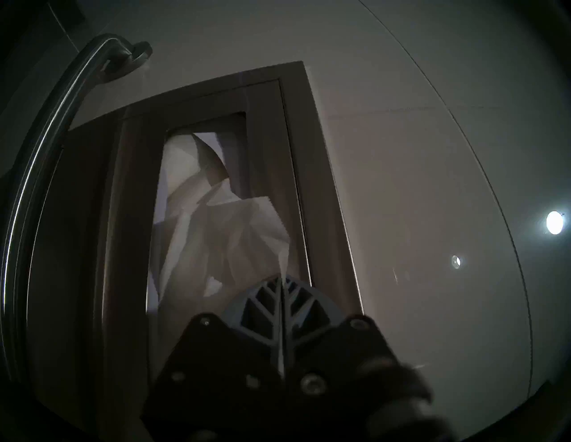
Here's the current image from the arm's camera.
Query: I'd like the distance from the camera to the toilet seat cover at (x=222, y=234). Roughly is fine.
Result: 14cm
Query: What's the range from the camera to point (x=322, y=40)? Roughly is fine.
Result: 22cm
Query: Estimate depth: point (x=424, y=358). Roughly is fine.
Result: 11cm
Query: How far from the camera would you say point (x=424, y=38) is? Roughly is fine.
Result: 21cm
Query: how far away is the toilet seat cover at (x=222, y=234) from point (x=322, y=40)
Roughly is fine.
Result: 25cm
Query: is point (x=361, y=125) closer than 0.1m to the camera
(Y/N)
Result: N
